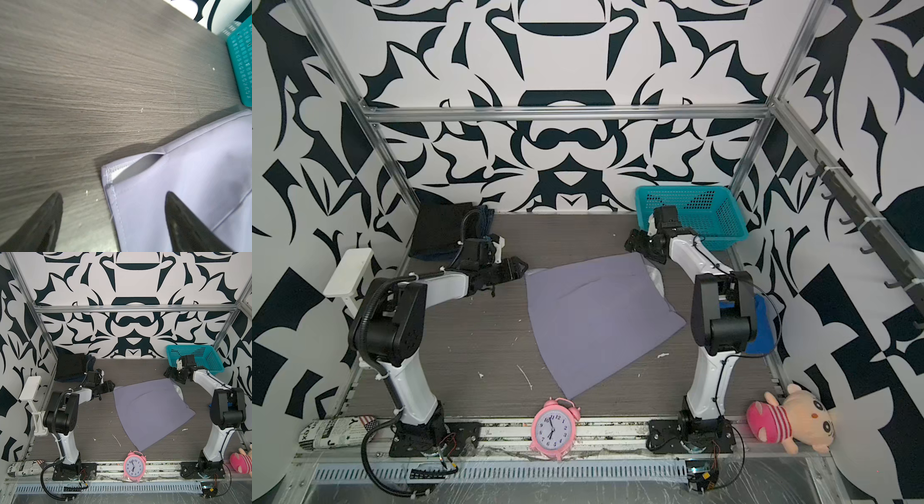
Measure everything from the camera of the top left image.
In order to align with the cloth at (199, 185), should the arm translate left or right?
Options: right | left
right
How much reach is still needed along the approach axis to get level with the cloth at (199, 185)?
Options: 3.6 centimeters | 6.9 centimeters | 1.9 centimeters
6.9 centimeters
